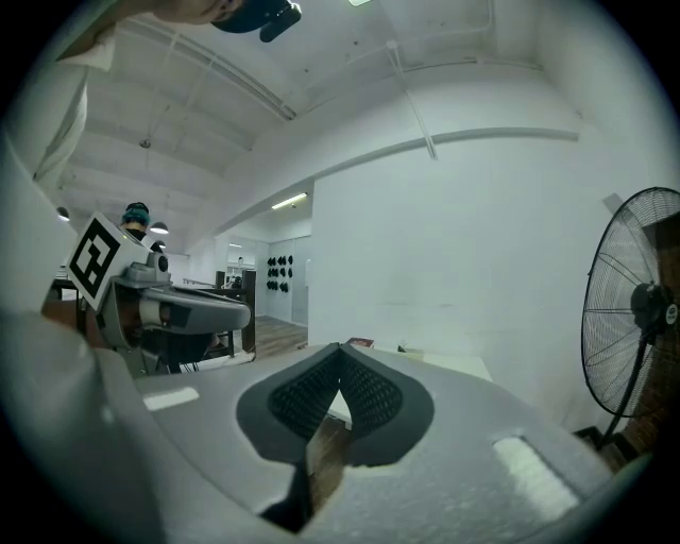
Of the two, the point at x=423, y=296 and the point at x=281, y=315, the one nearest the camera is the point at x=423, y=296.
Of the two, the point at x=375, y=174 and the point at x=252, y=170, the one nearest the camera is the point at x=375, y=174.
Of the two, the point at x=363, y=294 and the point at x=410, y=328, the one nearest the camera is the point at x=410, y=328.
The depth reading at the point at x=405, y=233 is 89.1 centimeters.
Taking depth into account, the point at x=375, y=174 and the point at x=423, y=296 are 85.8 centimeters apart.
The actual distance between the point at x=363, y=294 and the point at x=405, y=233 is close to 45.3 centimeters.
